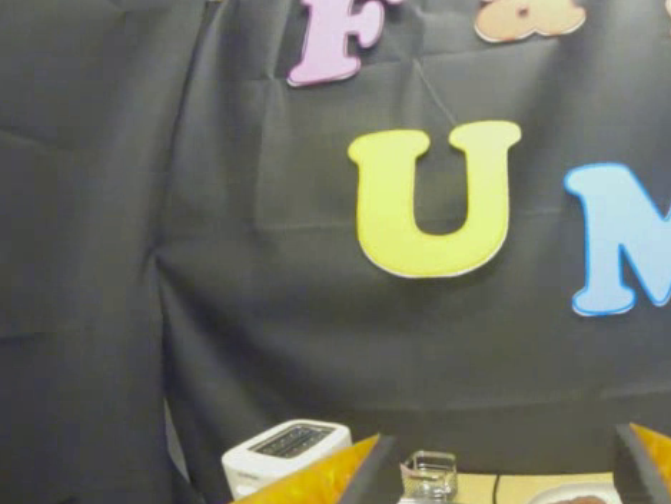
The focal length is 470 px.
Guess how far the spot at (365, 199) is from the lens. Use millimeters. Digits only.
950
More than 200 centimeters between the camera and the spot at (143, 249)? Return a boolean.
false
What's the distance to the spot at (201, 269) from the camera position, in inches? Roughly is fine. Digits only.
42
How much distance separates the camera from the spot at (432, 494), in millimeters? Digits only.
673
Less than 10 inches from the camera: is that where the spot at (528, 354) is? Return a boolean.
false
